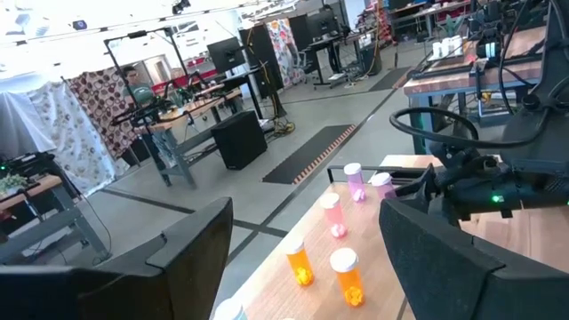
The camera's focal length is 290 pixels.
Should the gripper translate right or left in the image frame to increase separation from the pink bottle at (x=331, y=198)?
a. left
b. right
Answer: a
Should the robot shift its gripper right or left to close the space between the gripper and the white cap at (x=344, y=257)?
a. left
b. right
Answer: b
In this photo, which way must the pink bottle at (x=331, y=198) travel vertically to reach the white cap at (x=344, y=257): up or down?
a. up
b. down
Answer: b
